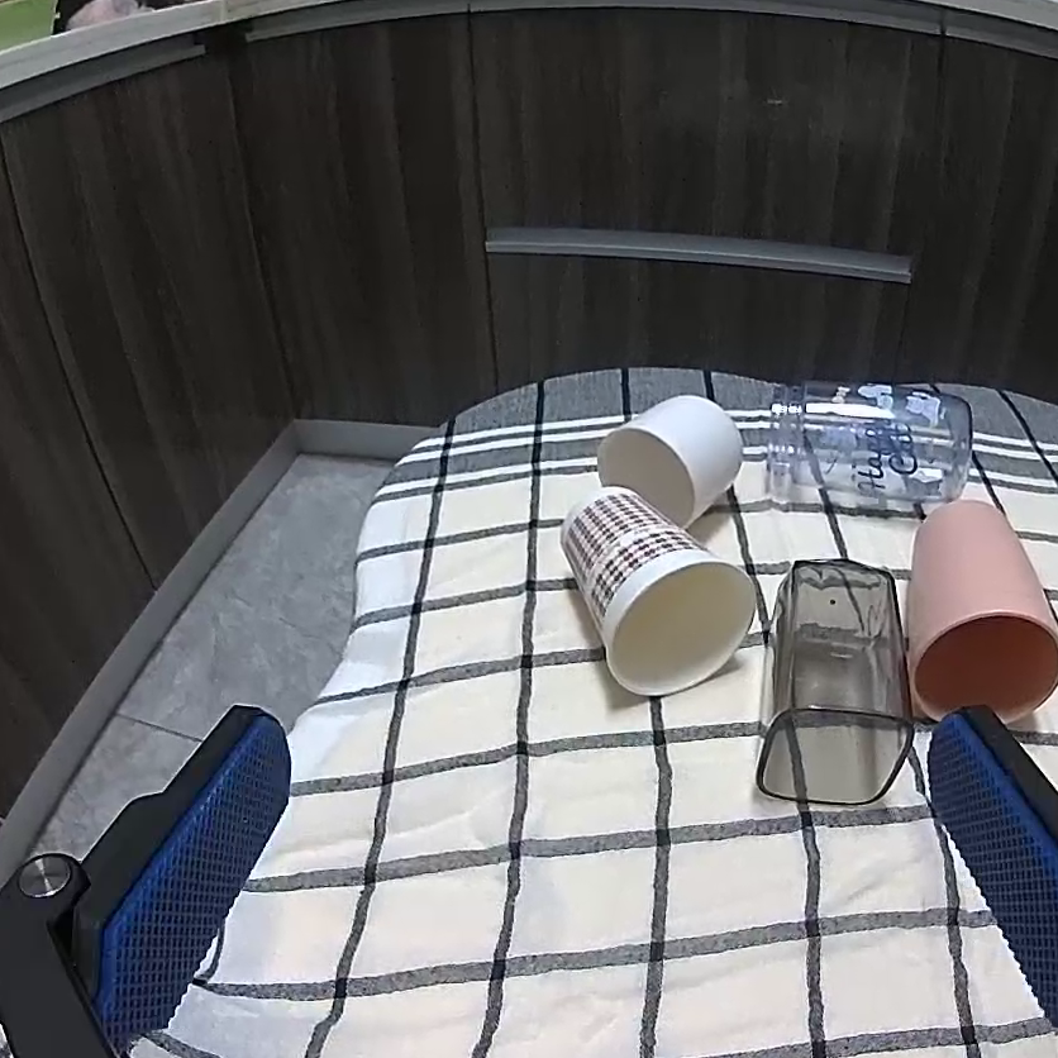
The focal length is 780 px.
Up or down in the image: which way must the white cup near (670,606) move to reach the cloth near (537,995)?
down

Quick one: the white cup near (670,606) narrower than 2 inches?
No.

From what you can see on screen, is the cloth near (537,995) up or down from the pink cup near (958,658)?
down

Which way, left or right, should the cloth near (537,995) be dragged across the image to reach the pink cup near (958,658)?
right

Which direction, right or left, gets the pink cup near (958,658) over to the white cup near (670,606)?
left

